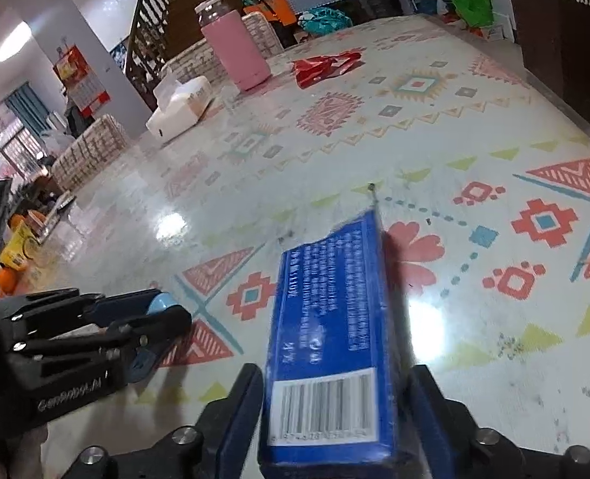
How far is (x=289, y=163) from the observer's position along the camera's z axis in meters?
0.278

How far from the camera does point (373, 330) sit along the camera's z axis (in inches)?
4.13

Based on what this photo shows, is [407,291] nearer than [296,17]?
Yes

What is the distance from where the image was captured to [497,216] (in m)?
0.149

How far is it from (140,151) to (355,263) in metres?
0.673

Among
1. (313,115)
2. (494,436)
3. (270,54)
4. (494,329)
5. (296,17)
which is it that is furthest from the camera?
(296,17)

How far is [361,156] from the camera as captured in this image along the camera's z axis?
0.237m

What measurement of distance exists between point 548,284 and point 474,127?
0.139 metres

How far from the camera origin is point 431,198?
0.178 meters

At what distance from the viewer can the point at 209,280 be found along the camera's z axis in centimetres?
22.3

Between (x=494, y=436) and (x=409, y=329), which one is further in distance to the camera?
(x=409, y=329)

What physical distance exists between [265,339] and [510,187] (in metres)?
0.160

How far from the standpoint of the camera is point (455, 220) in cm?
16.0

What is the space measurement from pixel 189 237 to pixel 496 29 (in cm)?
311.9

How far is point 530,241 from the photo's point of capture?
0.130 meters

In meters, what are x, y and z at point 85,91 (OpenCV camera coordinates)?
(-1.917, -1.396, 2.357)

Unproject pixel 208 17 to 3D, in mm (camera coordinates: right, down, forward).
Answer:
(-150, -368, 443)

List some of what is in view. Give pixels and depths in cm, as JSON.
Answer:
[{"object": "blue carton", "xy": [335, 339], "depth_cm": 10.9}]
